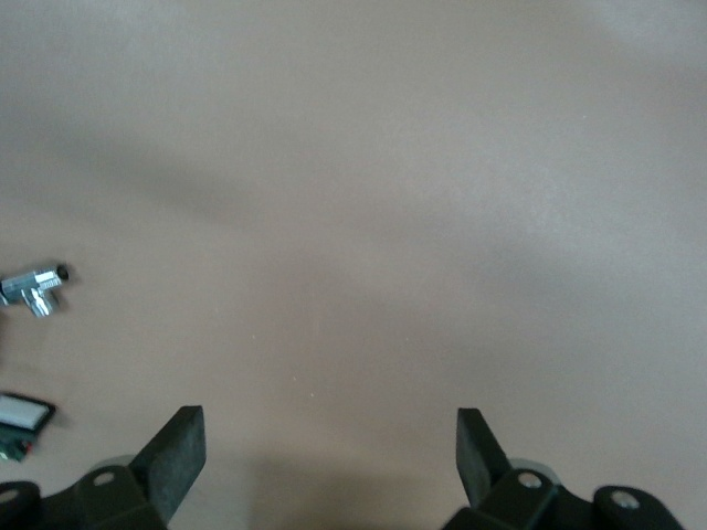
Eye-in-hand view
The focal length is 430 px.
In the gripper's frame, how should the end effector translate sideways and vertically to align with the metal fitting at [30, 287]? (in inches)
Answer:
It's 10.1 inches to the left and 1.2 inches up.
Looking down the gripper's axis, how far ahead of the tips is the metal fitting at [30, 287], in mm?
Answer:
The metal fitting at [30, 287]: 184 millimeters.
